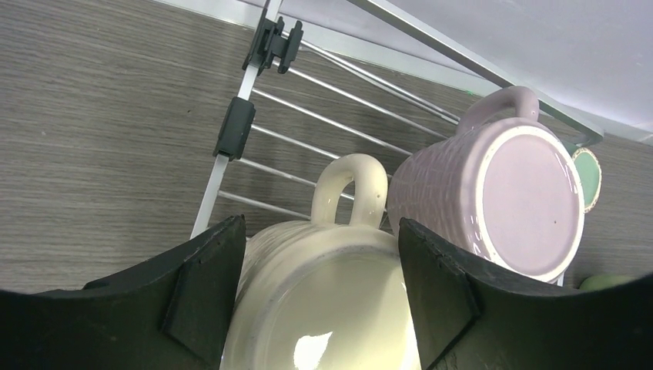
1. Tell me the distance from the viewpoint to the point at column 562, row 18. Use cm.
27.7 cm
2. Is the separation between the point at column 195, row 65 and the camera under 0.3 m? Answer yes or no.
Yes
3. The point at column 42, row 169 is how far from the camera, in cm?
20.8 cm
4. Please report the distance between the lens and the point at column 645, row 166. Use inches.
18.8 in
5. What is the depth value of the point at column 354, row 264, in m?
0.133 m
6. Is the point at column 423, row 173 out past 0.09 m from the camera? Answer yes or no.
Yes
